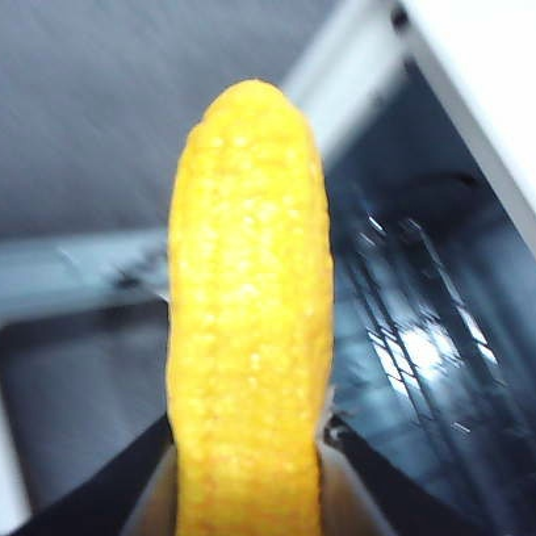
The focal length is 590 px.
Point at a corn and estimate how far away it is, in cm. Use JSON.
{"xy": [250, 255], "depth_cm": 10.4}
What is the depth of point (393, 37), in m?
0.21
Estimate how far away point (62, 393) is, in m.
0.28
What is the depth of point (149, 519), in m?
0.09
